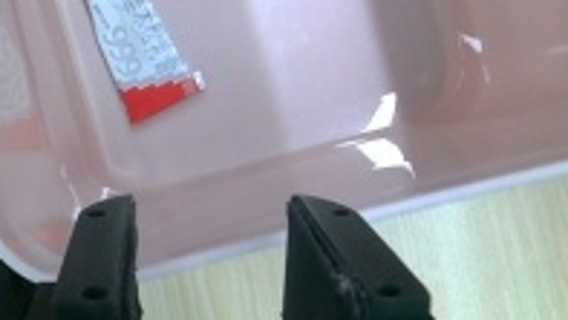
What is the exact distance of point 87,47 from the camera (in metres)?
0.252

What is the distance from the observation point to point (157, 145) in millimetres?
259

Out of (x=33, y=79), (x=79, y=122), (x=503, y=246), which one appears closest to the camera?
(x=33, y=79)

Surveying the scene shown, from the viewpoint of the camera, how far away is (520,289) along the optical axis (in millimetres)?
282

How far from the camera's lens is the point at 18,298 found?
1.042ft

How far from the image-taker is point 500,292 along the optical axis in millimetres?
281

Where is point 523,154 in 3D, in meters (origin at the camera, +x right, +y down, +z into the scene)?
(0.054, -0.001, 0.159)

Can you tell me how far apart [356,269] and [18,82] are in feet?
0.475

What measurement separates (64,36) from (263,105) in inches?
3.38

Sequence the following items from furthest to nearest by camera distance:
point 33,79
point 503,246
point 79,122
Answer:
1. point 503,246
2. point 79,122
3. point 33,79

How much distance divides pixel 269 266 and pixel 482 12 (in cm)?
12.8

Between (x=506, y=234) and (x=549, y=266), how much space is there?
0.023 m

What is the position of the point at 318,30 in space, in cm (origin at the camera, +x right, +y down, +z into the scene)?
(1.2, -5.1, 26.3)

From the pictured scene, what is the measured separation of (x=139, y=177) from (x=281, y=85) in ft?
0.228

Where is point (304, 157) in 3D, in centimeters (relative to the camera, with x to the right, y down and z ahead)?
(0.7, -0.1, 26.4)

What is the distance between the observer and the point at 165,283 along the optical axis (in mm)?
268

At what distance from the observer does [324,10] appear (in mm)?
263

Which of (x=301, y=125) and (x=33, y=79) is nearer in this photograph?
(x=33, y=79)

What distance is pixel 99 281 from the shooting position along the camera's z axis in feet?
0.251

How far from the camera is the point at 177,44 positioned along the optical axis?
0.255 metres

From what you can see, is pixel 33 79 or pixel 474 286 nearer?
pixel 33 79

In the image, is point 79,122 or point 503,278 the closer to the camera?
point 79,122
